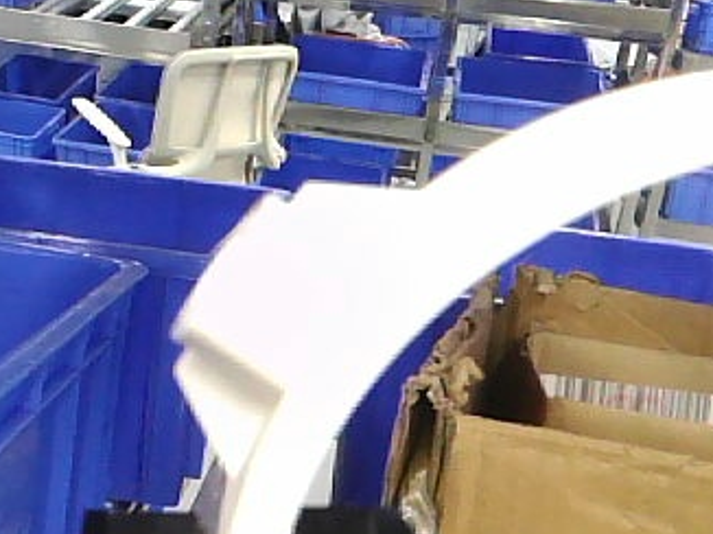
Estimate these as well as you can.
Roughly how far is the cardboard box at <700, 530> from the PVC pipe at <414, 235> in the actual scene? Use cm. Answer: 25.3 centimetres
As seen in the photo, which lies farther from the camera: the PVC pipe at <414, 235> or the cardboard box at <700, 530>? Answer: The cardboard box
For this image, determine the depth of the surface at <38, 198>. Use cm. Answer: 105.2 centimetres
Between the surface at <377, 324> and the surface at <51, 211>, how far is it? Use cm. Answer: 100.6 centimetres
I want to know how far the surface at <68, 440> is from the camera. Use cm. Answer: 48.2 centimetres
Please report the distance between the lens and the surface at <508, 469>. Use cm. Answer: 32.3 centimetres
